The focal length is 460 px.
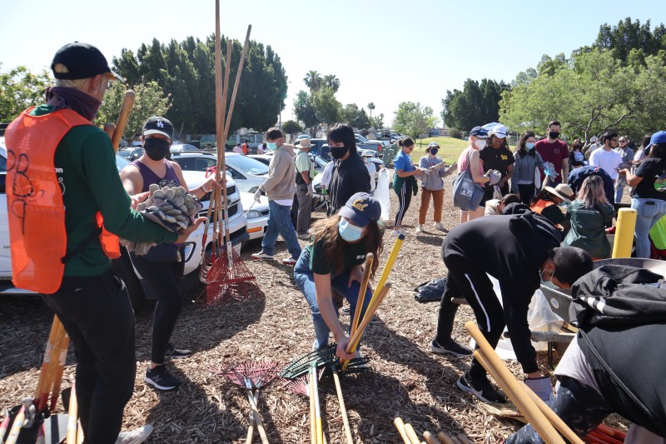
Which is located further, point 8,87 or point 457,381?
point 8,87

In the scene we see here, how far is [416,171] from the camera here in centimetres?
816

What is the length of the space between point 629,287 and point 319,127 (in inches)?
2837

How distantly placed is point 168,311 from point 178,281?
1.37 meters

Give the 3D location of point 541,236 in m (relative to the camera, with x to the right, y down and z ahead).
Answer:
(1.16, 0.08, 2.56)

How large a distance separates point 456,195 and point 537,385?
453 cm

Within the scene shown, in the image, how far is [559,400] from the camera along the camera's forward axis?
205 cm

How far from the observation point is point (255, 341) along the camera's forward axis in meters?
3.97

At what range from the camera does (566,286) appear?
8.04 feet

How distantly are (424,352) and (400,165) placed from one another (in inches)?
189

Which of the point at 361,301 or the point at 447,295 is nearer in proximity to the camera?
the point at 361,301

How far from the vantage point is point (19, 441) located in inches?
86.4

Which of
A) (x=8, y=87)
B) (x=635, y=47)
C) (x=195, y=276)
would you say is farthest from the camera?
(x=635, y=47)

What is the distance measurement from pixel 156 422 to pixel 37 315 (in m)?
2.45

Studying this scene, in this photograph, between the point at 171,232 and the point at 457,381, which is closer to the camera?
the point at 171,232

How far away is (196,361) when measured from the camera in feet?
11.8

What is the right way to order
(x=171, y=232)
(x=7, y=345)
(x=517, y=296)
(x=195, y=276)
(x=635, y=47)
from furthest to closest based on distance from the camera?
(x=635, y=47) → (x=195, y=276) → (x=7, y=345) → (x=517, y=296) → (x=171, y=232)

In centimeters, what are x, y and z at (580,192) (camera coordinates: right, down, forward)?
(261, -31, 483)

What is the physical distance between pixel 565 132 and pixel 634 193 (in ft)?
86.2

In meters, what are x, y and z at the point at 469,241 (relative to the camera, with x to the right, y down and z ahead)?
(0.91, 0.13, 3.05)

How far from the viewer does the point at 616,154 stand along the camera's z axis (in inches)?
379

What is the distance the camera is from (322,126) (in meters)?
71.9

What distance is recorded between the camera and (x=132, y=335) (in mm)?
2102
